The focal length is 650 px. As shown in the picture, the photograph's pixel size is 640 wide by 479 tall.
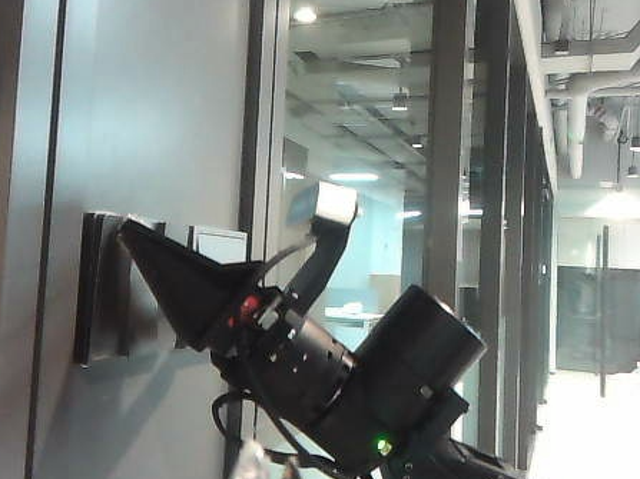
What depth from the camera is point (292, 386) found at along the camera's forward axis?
1.216 feet

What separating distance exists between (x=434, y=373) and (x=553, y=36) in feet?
14.317

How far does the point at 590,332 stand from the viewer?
5.004 meters

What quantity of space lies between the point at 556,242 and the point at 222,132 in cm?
494.7

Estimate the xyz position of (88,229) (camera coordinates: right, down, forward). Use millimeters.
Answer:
(-134, -6, 378)

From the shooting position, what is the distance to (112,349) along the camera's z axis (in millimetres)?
394

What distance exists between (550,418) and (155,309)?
4.903m

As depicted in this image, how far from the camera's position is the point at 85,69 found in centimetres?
36.9

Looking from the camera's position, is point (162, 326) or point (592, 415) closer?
point (162, 326)

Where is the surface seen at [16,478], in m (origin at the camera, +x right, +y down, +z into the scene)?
(-0.151, 0.119, 0.332)

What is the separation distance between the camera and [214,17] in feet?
1.691

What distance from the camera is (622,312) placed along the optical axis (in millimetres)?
4924

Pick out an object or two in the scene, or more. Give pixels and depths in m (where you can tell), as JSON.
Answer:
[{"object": "glass partition", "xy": [350, 96]}, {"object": "grey wall panel", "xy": [156, 53], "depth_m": 0.441}, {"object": "switch plate", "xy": [99, 289], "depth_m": 0.382}]

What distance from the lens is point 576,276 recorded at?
5.035 m

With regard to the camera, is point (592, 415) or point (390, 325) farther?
point (592, 415)

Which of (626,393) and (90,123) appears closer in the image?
(90,123)

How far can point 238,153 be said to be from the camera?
55.8cm

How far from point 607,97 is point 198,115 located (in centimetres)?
509.7
